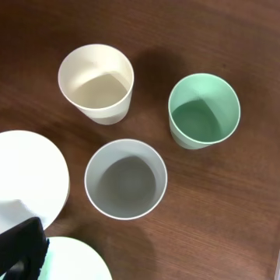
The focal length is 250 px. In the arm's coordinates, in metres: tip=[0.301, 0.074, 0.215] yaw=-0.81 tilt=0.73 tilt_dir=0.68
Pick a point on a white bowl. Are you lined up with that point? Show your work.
White bowl: at (8, 185)
Spot straight below the gripper: (155, 216)
Gap right in the picture ≈ -0.181 m
Gap up in the picture ≈ 0.034 m
Picture right, in the arm's axes = (cos(yaw), sin(yaw)) = (cos(-0.81), sin(-0.81)) = (0.689, -0.724)
Picture up, in the arm's axes = (-sin(yaw), cos(yaw)) = (0.724, 0.689)
Move = gap right × picture right + gap up × picture up = -0.181 × (0.689, -0.724) + 0.034 × (0.724, 0.689) = (-0.100, 0.154) m
New position = tip + move = (0.301, 0.074) + (-0.100, 0.154) = (0.201, 0.228) m
Length of the move = √((-0.100)² + 0.154²) = 0.184 m
Lined up (within 0.02 m)? 0.184 ≥ 0.02, so no
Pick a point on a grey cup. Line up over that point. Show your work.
Grey cup: at (126, 179)
Spot straight below the gripper: (155, 216)
Gap right in the picture ≈ -0.037 m
Gap up in the picture ≈ 0.045 m
Picture right, in the arm's axes = (cos(yaw), sin(yaw)) = (cos(-0.81), sin(-0.81)) = (0.689, -0.724)
Picture up, in the arm's axes = (-sin(yaw), cos(yaw)) = (0.724, 0.689)
Move = gap right × picture right + gap up × picture up = -0.037 × (0.689, -0.724) + 0.045 × (0.724, 0.689) = (0.007, 0.058) m
New position = tip + move = (0.301, 0.074) + (0.007, 0.058) = (0.308, 0.132) m
Length of the move = √(0.007² + 0.058²) = 0.058 m
Lined up already (within 0.02 m)? 0.058 ≥ 0.02, so no
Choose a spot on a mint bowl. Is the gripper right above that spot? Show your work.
Mint bowl: at (71, 263)
Spot straight below the gripper: (155, 216)
Gap right in the picture ≈ -0.097 m
Gap up in the picture ≈ -0.054 m
Picture right, in the arm's axes = (cos(yaw), sin(yaw)) = (cos(-0.81), sin(-0.81)) = (0.689, -0.724)
Picture up, in the arm's axes = (-sin(yaw), cos(yaw)) = (0.724, 0.689)
Move = gap right × picture right + gap up × picture up = -0.097 × (0.689, -0.724) + (-0.054) × (0.724, 0.689) = (-0.106, 0.033) m
New position = tip + move = (0.301, 0.074) + (-0.106, 0.033) = (0.195, 0.107) m
Length of the move = √((-0.106)² + 0.033²) = 0.111 m
Lined up (within 0.02 m)? 0.111 ≥ 0.02, so no
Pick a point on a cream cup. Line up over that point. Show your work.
Cream cup: at (97, 82)
Spot straight below the gripper: (155, 216)
Gap right in the picture ≈ -0.078 m
Gap up in the picture ≈ 0.164 m
Picture right, in the arm's axes = (cos(yaw), sin(yaw)) = (cos(-0.81), sin(-0.81)) = (0.689, -0.724)
Picture up, in the arm's axes = (-sin(yaw), cos(yaw)) = (0.724, 0.689)
Move = gap right × picture right + gap up × picture up = -0.078 × (0.689, -0.724) + 0.164 × (0.724, 0.689) = (0.065, 0.169) m
New position = tip + move = (0.301, 0.074) + (0.065, 0.169) = (0.366, 0.243) m
Length of the move = √(0.065² + 0.169²) = 0.181 m
Lined up already (within 0.02 m)? 0.181 ≥ 0.02, so no
